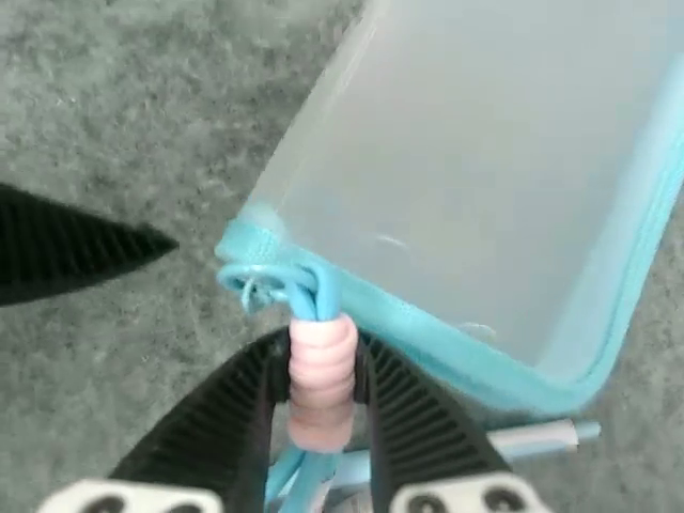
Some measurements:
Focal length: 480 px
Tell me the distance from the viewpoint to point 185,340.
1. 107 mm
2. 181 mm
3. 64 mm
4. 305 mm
2.
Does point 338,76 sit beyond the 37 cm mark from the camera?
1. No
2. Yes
1.
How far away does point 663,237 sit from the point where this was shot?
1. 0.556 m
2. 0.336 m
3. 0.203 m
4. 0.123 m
3.
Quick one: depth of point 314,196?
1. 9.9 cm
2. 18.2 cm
2.
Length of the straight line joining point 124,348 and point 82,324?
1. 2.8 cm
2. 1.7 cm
2.
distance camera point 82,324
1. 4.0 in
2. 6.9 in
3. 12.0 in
2.
